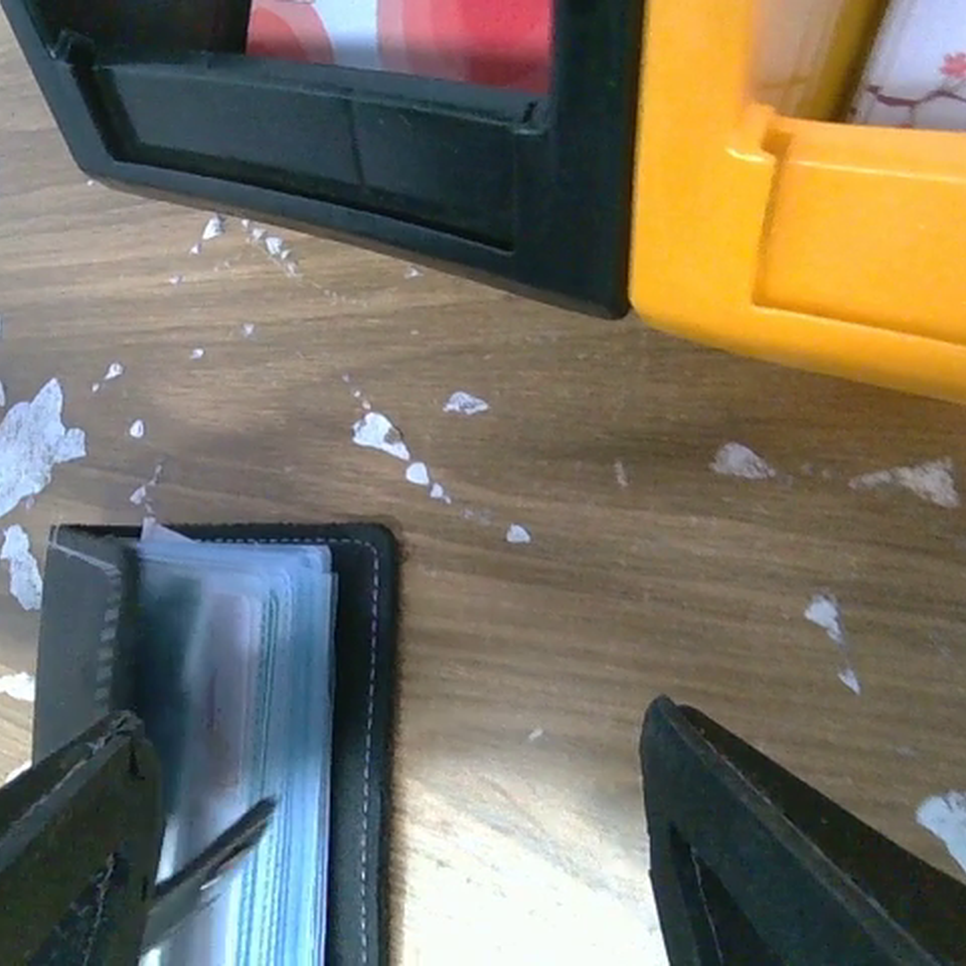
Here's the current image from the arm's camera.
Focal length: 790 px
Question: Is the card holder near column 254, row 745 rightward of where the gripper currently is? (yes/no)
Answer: no

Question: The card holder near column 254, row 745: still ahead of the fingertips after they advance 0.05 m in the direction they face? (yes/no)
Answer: no

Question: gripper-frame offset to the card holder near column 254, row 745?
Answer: left 0.025 m, down 0.029 m, forward 0.031 m

